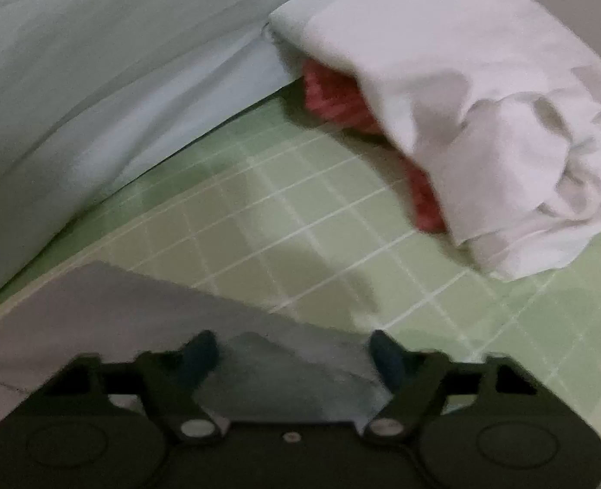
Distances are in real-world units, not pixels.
Input: I want to know how far point (431, 87) is from point (225, 131).
Output: approx. 22.3cm
Input: How much more depth does point (225, 131) have than point (317, 157)?
Output: approx. 4.8cm
Input: How far does the camera sit from the pale duvet seen at (72, 64)?
Output: approx. 16.8cm
Input: I'd like the distance from the camera to point (276, 273).
Output: approx. 20.6cm
Input: Which is nearer to the camera, would you say: point (305, 230) or point (481, 456)?
Output: point (481, 456)
Input: Distance of point (405, 55) from the lens?
Output: approx. 18.0cm
Input: Kindly provide the distance between point (405, 55) and the pale duvet seen at (72, 64).
Output: approx. 23.8cm
